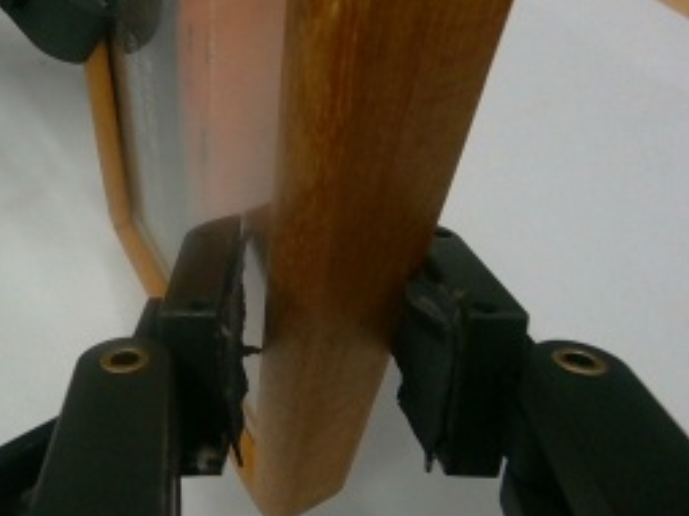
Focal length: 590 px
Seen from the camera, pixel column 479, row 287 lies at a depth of 8.0 cm.
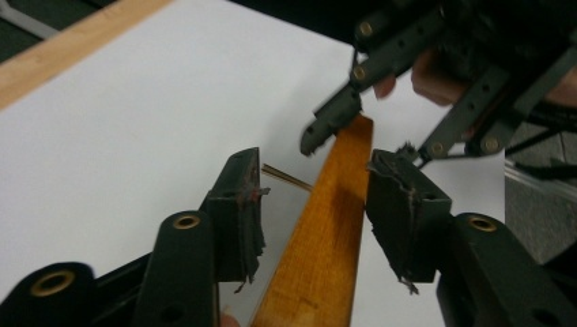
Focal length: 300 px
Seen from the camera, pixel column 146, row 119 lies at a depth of 31.0 cm.
